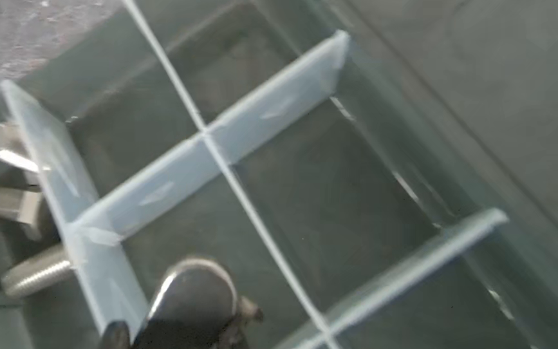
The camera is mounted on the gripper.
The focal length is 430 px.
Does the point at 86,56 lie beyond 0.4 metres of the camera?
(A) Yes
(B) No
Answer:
(B)
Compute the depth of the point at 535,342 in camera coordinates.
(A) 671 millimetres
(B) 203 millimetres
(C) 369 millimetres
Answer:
(B)
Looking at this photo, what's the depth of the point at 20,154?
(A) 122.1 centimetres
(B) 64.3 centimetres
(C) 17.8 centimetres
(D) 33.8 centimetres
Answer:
(C)
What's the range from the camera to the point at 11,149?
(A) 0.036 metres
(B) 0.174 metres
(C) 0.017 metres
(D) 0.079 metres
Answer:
(B)
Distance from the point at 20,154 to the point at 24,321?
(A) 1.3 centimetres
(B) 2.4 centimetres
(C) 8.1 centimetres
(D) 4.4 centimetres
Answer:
(C)
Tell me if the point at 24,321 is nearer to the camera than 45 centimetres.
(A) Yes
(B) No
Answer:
(A)
